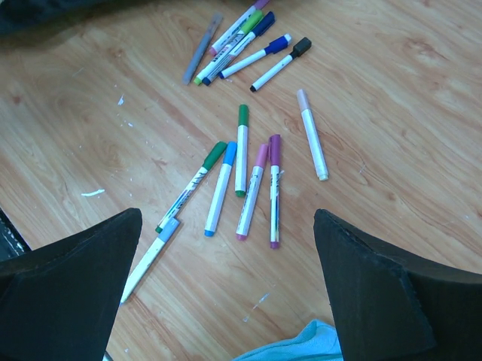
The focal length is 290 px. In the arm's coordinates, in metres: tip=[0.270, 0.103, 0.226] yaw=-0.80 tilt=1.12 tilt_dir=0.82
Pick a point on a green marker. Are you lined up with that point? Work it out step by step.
Green marker: at (215, 154)
Going straight down, the gripper lands at: (250, 238)
Offset right in the picture: about -0.045 m
Offset up in the picture: about 0.106 m
Picture right, in the arm's axes = (cos(yaw), sin(yaw)) = (cos(-0.80), sin(-0.80)) = (0.697, -0.717)
Picture up, in the arm's axes = (-sin(yaw), cos(yaw)) = (0.717, 0.697)
Move = offset right * picture right + offset up * picture up = -0.045 * (0.697, -0.717) + 0.106 * (0.717, 0.697) = (0.045, 0.106) m
New position = tip + move = (0.270, 0.103) + (0.045, 0.106) = (0.315, 0.209) m
Distance to move = sqrt(0.045^2 + 0.106^2) = 0.115 m
Lined up (within 0.02 m)? 0.115 >= 0.02, so no
